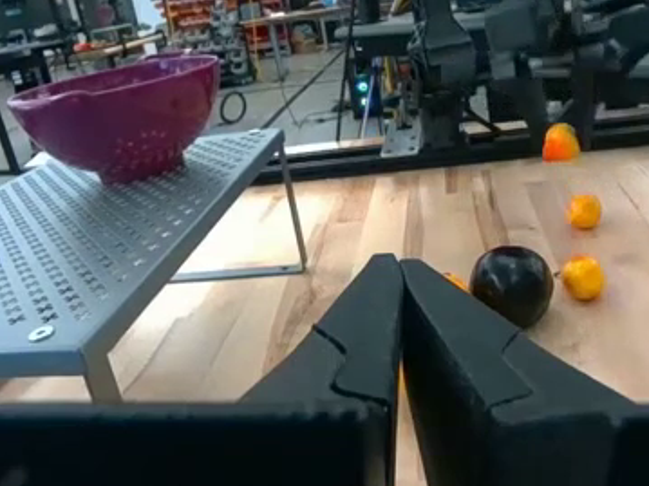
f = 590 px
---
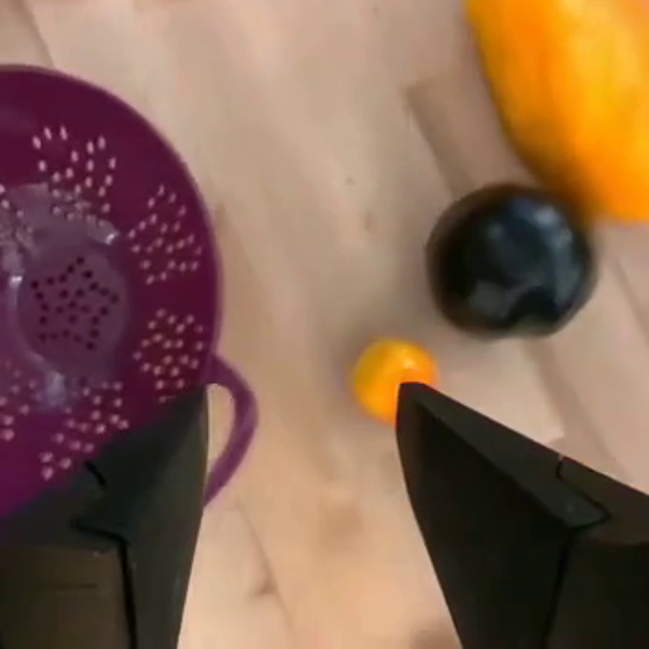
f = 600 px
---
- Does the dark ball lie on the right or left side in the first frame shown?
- right
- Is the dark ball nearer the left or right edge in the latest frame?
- right
